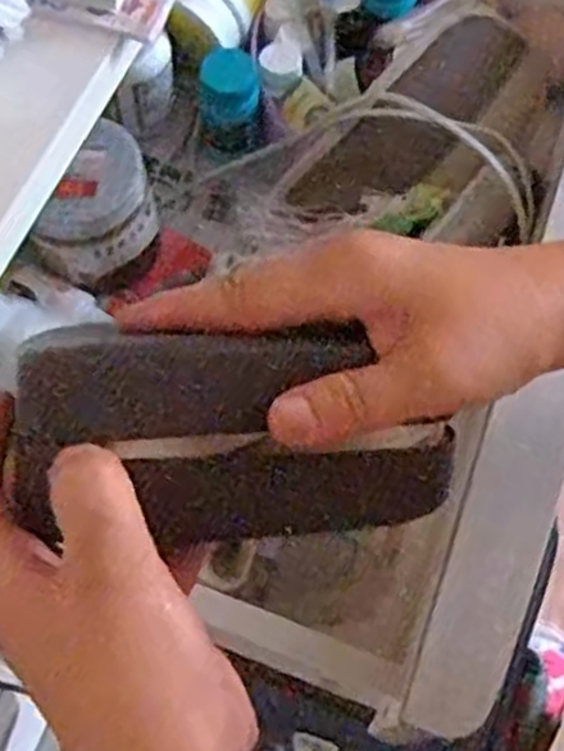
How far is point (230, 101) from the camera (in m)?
0.603
